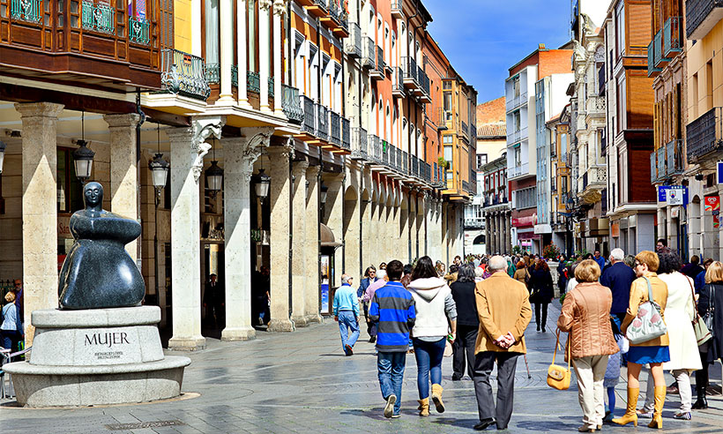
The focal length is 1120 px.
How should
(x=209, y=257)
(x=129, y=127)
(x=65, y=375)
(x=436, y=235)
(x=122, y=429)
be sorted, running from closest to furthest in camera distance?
1. (x=122, y=429)
2. (x=65, y=375)
3. (x=129, y=127)
4. (x=209, y=257)
5. (x=436, y=235)

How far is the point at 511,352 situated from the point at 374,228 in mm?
31705

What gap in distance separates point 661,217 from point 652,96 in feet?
21.1

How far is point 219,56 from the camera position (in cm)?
2305

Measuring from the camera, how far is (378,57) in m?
40.9

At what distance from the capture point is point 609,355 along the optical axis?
34.9ft

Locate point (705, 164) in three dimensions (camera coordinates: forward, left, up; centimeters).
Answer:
(2692, -826, 126)

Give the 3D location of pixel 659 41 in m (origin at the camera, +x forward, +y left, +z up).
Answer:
(33.38, -8.85, 5.21)

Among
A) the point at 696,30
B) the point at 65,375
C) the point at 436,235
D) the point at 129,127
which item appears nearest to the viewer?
the point at 65,375

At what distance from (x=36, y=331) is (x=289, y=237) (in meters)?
14.8

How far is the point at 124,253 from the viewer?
14.0 meters

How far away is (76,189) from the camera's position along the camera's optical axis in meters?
25.9

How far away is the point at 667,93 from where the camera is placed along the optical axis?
115 feet

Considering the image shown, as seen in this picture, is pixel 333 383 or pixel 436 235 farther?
pixel 436 235

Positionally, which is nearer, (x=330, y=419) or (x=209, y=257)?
(x=330, y=419)

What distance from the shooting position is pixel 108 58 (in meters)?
17.6

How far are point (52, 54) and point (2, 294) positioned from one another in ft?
25.1

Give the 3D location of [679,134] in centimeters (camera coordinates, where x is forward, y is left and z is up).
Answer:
(3353, -950, 246)

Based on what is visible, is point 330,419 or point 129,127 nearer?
point 330,419

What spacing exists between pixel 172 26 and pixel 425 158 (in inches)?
1378

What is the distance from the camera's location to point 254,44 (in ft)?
81.6

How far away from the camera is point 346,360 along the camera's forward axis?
64.7 feet

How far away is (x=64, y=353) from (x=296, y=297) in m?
16.8
